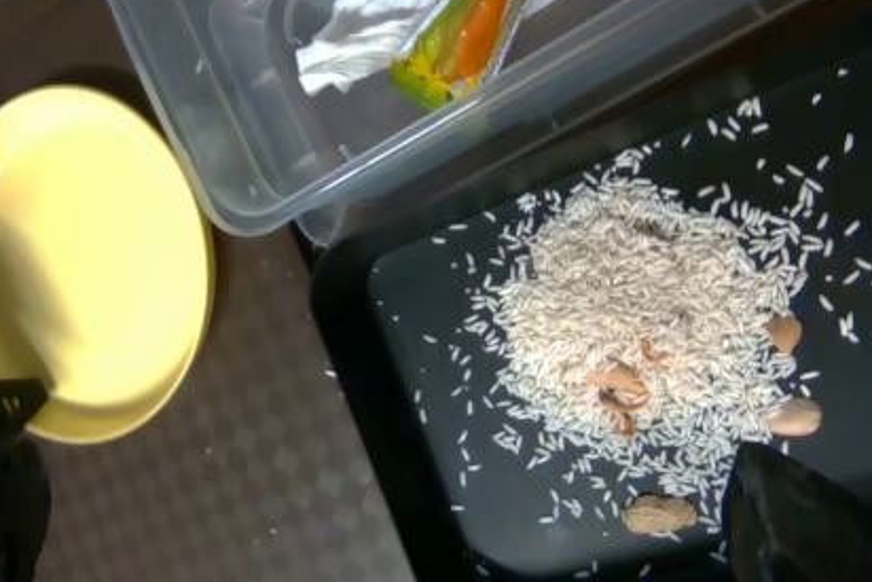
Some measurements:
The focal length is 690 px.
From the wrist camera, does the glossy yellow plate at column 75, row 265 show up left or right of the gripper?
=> left
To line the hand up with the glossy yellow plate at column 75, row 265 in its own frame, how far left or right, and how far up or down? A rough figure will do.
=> left: 17cm and down: 9cm
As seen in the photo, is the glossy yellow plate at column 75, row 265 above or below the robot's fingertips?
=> above
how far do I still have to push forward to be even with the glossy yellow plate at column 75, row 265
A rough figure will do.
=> 26cm
